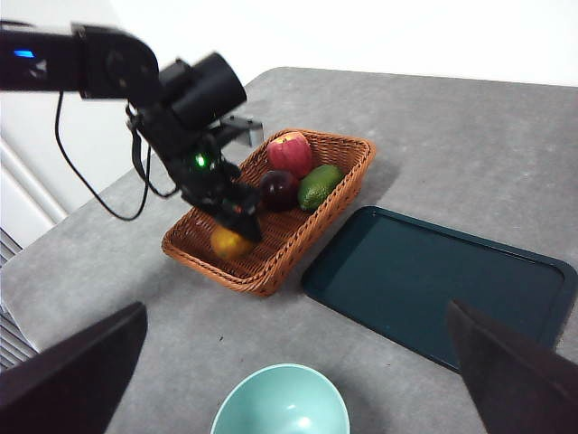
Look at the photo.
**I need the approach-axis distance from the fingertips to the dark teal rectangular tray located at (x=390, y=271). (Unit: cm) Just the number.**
32.3

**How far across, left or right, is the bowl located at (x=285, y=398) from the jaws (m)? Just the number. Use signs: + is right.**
-0.011

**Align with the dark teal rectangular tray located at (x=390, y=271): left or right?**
right

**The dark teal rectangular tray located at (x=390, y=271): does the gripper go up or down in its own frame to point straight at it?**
down

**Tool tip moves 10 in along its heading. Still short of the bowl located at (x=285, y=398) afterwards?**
No

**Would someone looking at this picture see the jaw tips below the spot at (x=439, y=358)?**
No

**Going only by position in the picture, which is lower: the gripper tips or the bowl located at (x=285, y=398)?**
The bowl located at (x=285, y=398)

